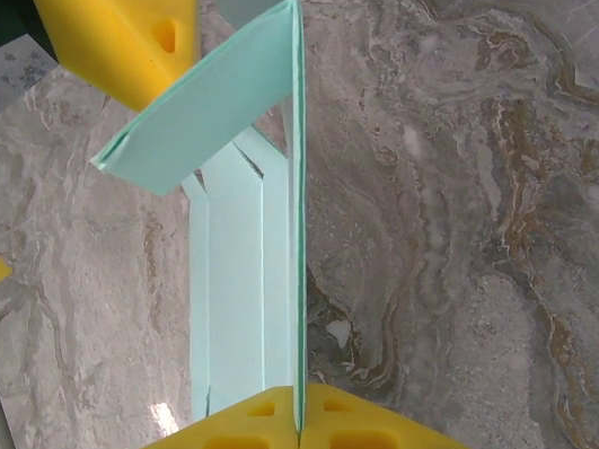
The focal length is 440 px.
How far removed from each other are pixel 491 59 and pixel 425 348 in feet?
0.882

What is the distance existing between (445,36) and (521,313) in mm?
272

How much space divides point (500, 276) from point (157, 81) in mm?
306

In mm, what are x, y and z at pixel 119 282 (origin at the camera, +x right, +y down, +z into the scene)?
(-175, 56, 422)

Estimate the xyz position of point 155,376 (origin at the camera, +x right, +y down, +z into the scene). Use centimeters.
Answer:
(-12.4, 13.1, 37.2)

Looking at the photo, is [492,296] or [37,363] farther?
[37,363]

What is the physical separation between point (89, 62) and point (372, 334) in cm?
28.1

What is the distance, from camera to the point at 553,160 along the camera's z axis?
0.352 meters

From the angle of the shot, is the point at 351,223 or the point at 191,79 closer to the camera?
the point at 191,79

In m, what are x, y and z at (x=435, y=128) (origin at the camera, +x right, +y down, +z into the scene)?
(0.121, -0.085, 0.393)

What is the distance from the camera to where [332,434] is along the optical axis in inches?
2.75

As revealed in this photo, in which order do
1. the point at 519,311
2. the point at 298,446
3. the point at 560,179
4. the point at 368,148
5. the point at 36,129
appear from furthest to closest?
the point at 36,129, the point at 368,148, the point at 560,179, the point at 519,311, the point at 298,446

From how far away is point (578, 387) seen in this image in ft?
0.937

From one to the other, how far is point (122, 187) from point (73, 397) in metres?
0.213

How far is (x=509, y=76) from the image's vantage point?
15.53 inches

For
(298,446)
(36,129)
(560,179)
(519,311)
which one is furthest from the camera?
(36,129)

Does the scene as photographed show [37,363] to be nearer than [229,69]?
No

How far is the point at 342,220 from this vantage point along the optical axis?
382 mm

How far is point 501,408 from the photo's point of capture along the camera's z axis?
11.51 inches

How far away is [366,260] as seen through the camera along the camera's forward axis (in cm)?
36.2

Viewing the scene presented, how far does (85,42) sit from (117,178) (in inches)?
15.91

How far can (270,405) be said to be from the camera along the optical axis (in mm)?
81

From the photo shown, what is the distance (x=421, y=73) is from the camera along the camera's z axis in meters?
0.421
